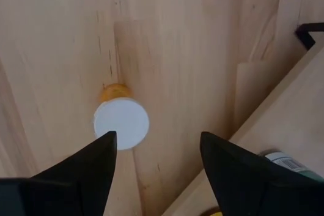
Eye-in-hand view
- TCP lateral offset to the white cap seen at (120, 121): 3 centimeters left
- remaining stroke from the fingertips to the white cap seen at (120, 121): 5 centimeters
